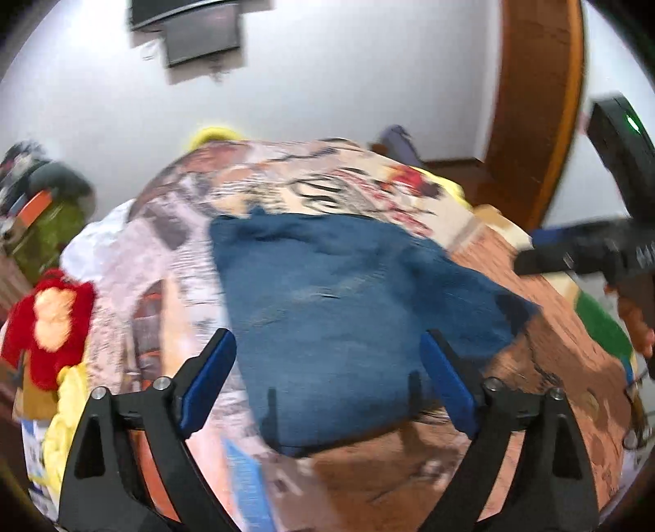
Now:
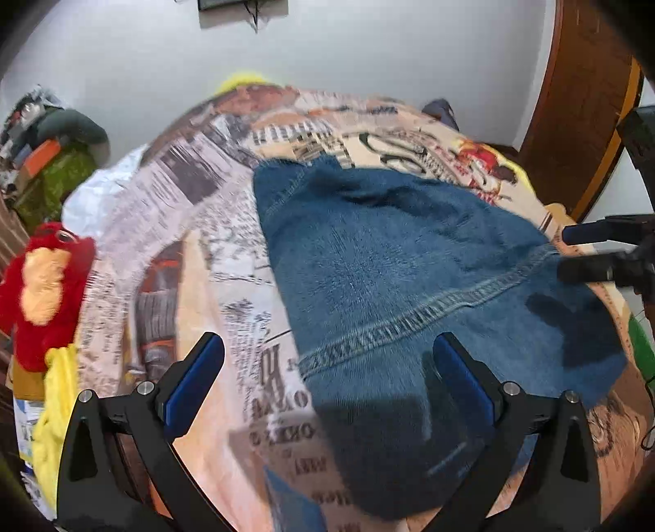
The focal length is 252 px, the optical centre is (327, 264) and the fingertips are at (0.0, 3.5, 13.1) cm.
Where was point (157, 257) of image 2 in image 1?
[146, 292]
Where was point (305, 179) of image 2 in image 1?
[235, 229]
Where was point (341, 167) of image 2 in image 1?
[267, 214]
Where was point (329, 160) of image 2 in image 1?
[260, 210]
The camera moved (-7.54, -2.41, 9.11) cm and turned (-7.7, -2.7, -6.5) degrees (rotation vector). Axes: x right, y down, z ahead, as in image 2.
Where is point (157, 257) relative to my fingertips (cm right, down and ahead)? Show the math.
In image 1: (146, 292)
Lens distortion: too large to triangulate
Estimated depth ~ 25.3 cm
Right of the camera ~ -20.5 cm
Down from the camera ~ -0.9 cm
Offset = (right, down, depth) - fingertips = (-20.5, -0.9, 25.3) - (0.0, 3.5, 13.1) = (-20.5, -4.4, 12.2) cm
Between the fingers? no
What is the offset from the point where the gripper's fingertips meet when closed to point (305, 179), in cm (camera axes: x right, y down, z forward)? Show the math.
In image 1: (235, 229)
Lens distortion: too large to triangulate
Estimated depth ~ 20.9 cm
Right of the camera ~ -2.0 cm
Down from the camera ~ -7.4 cm
Offset = (right, down, depth) - fingertips = (-2.0, -7.4, 20.9) - (0.0, 3.5, 13.1) = (-2.0, -10.9, 7.8) cm
Between the fingers? no
